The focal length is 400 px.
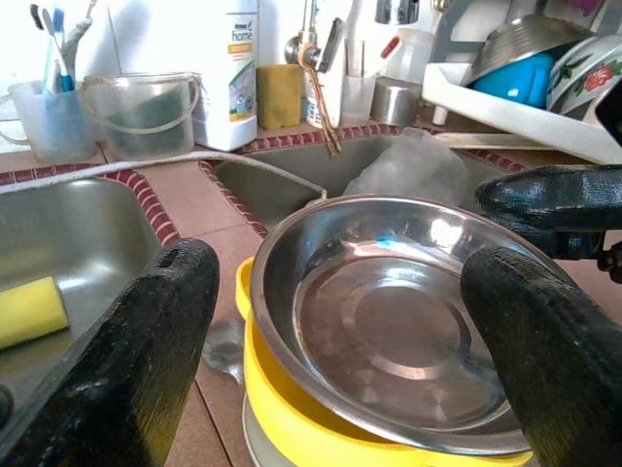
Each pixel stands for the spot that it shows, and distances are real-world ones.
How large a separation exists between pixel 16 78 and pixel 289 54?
0.35 m

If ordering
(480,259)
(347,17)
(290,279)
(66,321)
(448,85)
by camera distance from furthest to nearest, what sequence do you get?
(448,85) > (347,17) > (66,321) > (290,279) > (480,259)

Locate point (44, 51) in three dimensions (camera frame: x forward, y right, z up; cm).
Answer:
(43.6, -30.3, 20.2)

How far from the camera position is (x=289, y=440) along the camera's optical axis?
0.15 meters

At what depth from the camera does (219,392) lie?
0.21 m

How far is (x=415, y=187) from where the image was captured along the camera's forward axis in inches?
24.14

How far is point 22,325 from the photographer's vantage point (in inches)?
16.19

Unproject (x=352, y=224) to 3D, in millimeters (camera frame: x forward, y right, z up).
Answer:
(214, 21, 3)

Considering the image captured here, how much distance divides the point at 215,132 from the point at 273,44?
184 mm

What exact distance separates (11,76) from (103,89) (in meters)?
0.12

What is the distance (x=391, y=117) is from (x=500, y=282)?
2.069ft

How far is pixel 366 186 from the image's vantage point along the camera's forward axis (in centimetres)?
60.5

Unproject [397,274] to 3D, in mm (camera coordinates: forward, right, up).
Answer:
(206, 44, -23)

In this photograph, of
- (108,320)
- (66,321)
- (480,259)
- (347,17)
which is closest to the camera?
(108,320)

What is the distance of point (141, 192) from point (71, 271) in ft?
0.52

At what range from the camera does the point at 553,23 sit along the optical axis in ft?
1.99

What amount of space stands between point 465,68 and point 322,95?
284 mm

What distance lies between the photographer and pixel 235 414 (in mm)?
204

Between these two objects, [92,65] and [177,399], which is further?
[92,65]

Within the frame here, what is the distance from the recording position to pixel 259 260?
17.8cm

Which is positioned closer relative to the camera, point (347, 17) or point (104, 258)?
point (104, 258)

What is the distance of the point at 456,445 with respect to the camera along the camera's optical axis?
11.4cm

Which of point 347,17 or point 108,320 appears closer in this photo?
point 108,320
